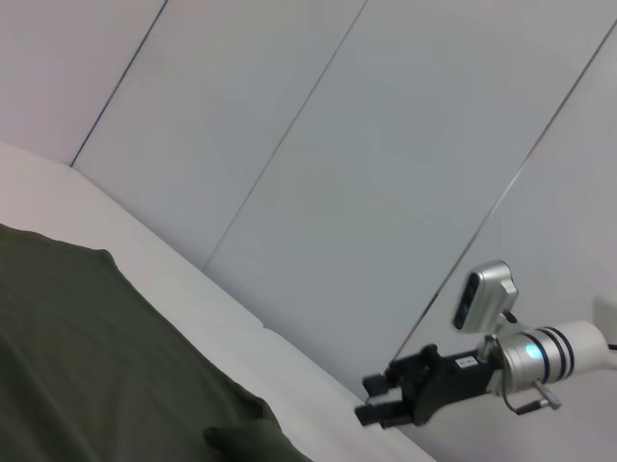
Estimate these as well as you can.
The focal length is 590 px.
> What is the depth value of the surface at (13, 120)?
1074 mm.
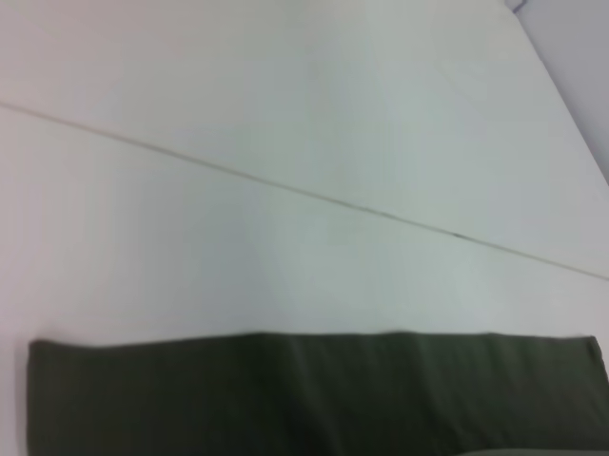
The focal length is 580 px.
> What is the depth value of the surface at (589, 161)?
894 mm.
